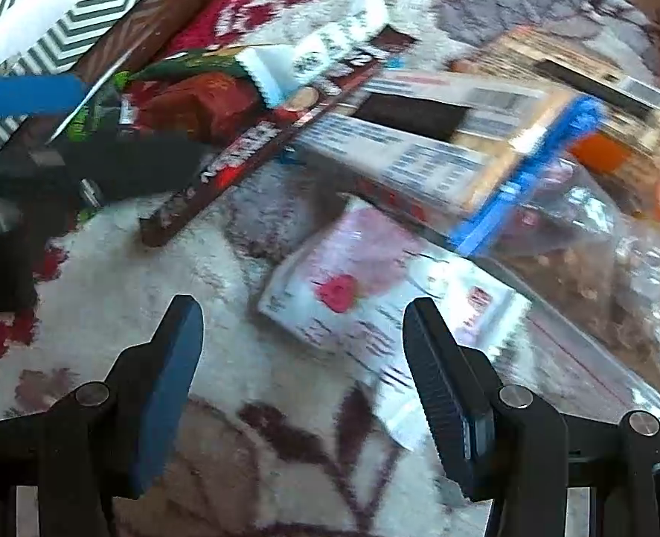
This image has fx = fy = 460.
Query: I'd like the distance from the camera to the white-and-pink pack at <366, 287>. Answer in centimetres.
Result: 15.2 centimetres
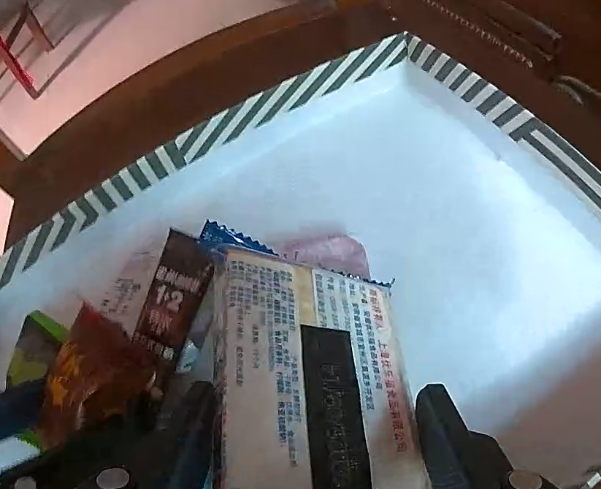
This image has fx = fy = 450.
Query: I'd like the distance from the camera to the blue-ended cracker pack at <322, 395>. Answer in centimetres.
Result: 11.5 centimetres
